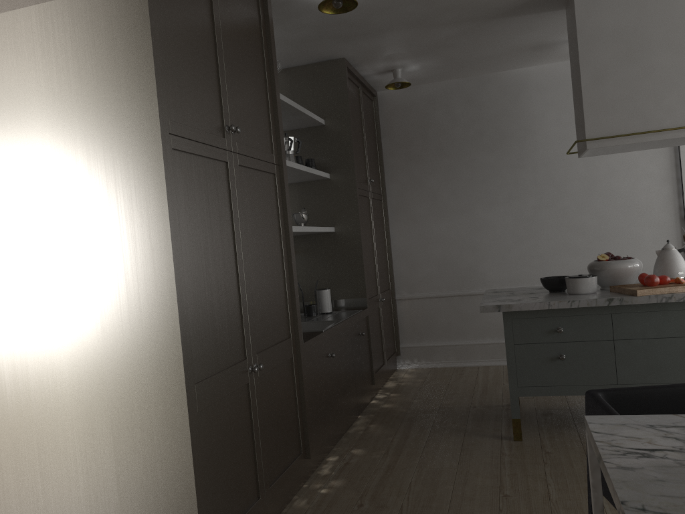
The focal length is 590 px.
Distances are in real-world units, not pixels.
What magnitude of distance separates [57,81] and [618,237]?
13.5 feet

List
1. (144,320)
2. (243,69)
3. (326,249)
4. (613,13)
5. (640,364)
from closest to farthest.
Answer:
(144,320)
(243,69)
(640,364)
(613,13)
(326,249)

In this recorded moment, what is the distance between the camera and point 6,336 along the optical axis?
6.42 feet

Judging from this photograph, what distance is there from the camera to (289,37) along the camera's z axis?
11.8 feet

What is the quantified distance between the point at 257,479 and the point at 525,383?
1.50 metres

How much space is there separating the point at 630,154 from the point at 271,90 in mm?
3130

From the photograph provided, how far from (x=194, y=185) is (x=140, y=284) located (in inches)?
15.4

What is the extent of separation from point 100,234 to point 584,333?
2297 mm

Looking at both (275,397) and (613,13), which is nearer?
(275,397)

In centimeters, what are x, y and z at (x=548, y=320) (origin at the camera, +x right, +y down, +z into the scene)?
(104, 32, 300)

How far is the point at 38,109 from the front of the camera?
189 cm

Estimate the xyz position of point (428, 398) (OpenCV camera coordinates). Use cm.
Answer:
(59, 96, 404)

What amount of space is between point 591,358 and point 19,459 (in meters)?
2.52

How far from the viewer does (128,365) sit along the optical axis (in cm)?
183

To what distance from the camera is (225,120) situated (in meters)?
2.25

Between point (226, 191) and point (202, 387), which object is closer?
point (202, 387)

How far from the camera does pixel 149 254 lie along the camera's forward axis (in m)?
1.80

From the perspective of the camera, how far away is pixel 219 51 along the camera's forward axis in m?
2.25

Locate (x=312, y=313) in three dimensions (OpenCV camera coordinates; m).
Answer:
(-0.20, 0.37, 3.83)

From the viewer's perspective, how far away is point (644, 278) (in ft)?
9.54

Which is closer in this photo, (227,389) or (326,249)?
(227,389)

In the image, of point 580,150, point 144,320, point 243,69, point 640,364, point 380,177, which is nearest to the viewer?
point 144,320

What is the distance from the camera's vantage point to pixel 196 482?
180 cm
